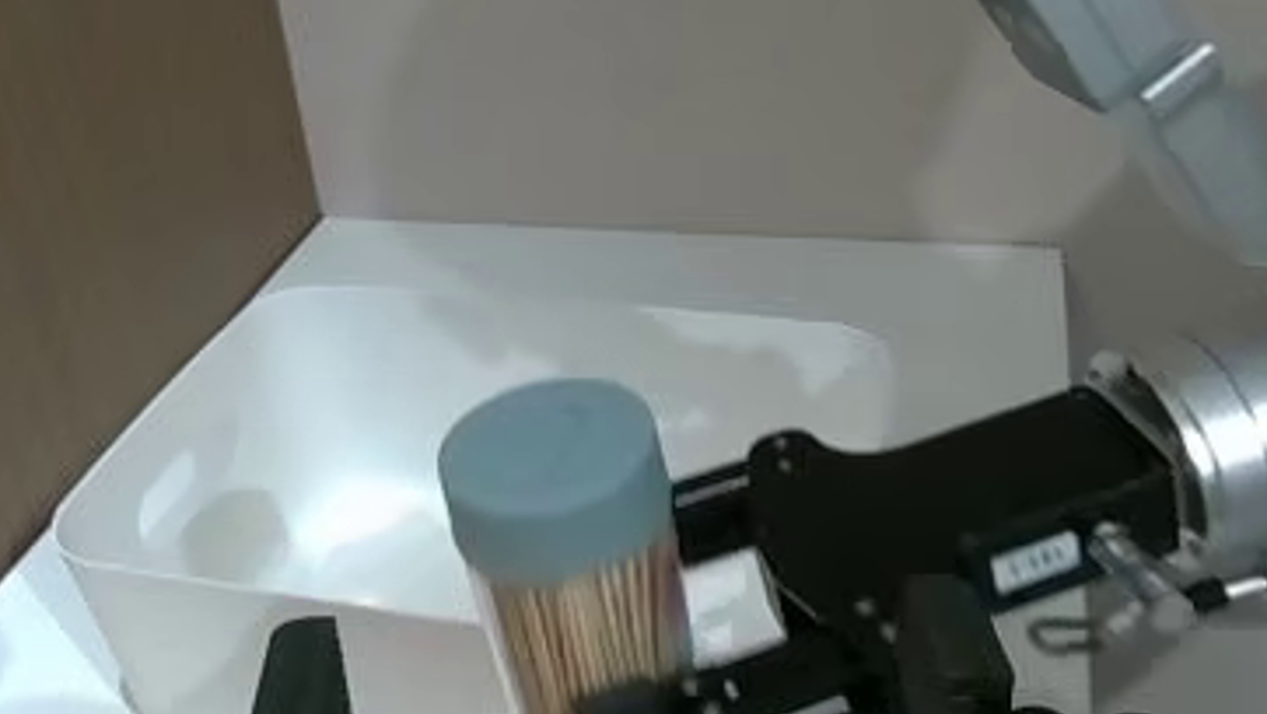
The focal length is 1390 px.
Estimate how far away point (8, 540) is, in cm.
67.8
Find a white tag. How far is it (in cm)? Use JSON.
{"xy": [1048, 558], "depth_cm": 31.8}
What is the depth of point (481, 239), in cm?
92.3
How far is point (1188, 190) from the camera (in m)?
0.305
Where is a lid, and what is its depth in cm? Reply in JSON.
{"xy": [551, 470], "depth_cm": 29.5}
